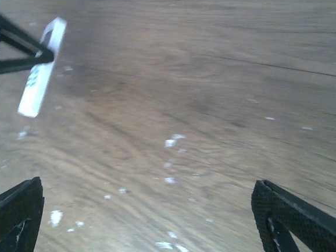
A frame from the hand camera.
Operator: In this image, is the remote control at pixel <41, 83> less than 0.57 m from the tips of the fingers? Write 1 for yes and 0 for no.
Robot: 1
